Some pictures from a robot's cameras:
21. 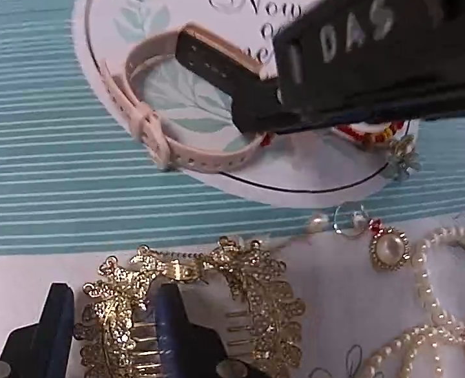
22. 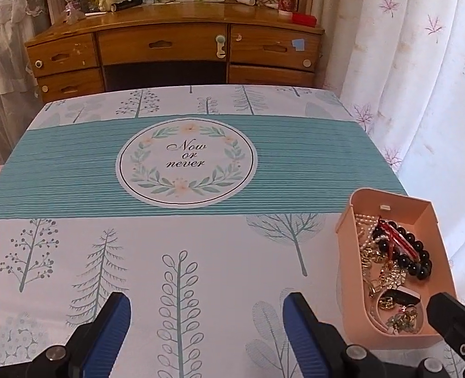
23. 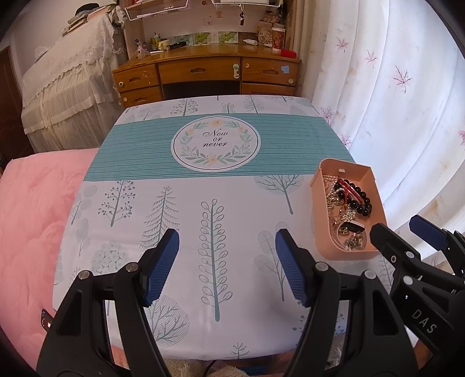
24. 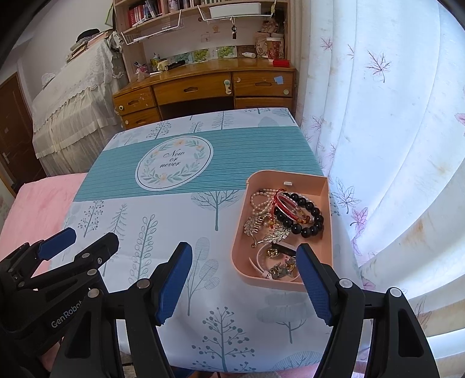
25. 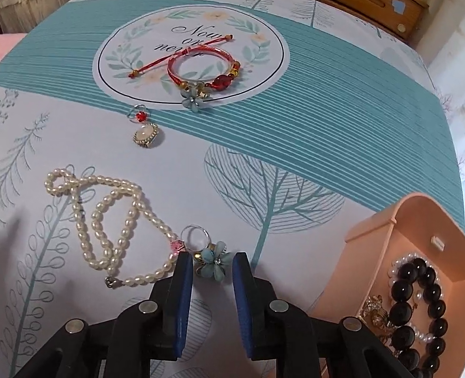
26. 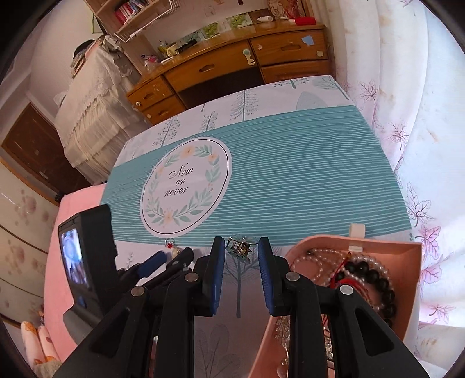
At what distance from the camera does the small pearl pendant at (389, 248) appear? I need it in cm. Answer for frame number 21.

Roughly 17.4 centimetres

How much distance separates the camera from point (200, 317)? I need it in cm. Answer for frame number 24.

Roughly 20.3 centimetres

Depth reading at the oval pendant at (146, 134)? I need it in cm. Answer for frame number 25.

Roughly 15.9 centimetres

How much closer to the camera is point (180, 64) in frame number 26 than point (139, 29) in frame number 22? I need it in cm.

19.8 centimetres

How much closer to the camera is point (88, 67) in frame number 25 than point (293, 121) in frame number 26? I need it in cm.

7.8 centimetres

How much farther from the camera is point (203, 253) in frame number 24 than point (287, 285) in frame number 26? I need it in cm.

19.5 centimetres

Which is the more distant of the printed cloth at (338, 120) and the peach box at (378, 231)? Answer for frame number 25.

The printed cloth

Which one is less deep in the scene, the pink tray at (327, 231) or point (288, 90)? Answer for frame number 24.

The pink tray at (327, 231)

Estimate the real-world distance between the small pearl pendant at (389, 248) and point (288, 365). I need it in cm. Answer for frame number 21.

Roughly 7.3 centimetres

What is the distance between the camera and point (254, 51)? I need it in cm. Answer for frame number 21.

Roughly 19.9 centimetres

